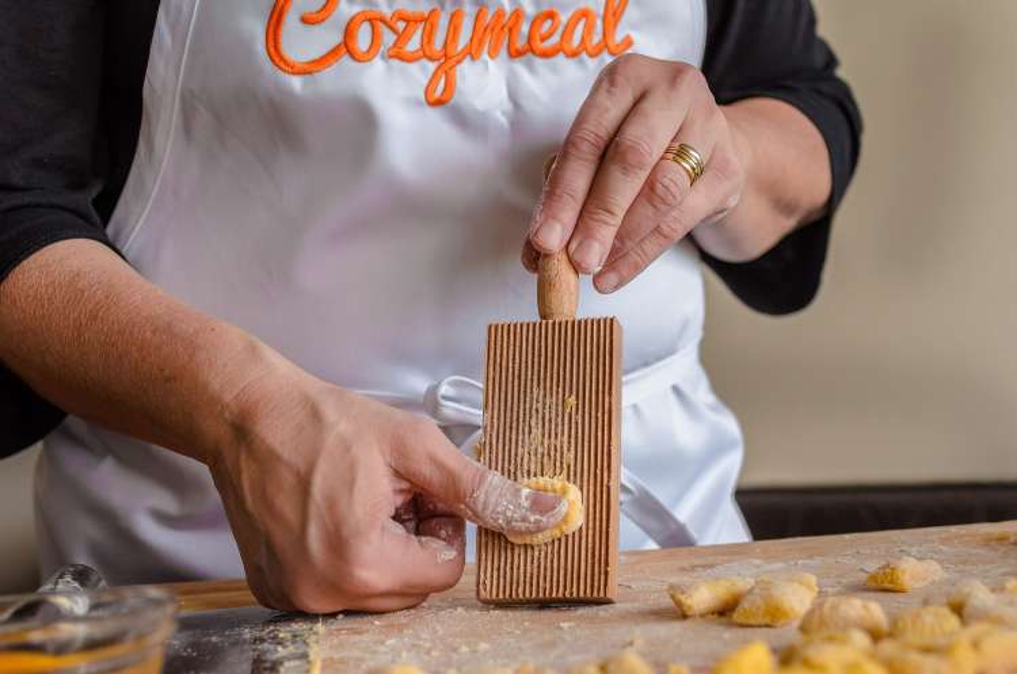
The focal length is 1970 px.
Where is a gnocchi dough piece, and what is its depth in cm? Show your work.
Location: (709, 596)
Edges: (673, 601), (754, 583)
Apparent size = sqrt((754 - 673)^2 + (601 - 583)^2) = 83 px
Physical size ≈ 3.5 cm
Distance from the camera = focal length * physical size / apparent size = 1970 * 3.5 / 83 = 83.1 cm
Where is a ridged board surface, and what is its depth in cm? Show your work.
Location: (553, 441)
Edges: (551, 601), (556, 322)
Apparent size = sqrt((556 - 551)^2 + (601 - 322)^2) = 279 px
Physical size ≈ 12.4 cm
Distance from the camera = focal length * physical size / apparent size = 1970 * 12.4 / 279 = 87.6 cm
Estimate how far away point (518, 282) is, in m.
1.03
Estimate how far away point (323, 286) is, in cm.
101.3
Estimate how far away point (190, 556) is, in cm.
103.7
